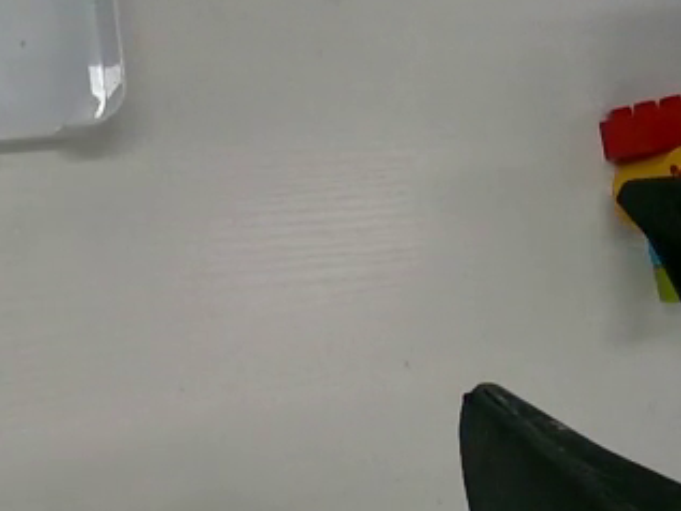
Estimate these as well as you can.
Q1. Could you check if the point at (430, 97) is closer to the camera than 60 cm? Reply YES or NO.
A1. YES

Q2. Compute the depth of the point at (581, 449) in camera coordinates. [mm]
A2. roughly 111 mm

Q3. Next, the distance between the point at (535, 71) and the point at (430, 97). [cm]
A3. roughly 6.0 cm

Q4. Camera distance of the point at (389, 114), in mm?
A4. roughly 390 mm

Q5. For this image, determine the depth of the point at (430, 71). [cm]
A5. roughly 39.9 cm

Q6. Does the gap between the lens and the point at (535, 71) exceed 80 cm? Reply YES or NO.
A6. NO

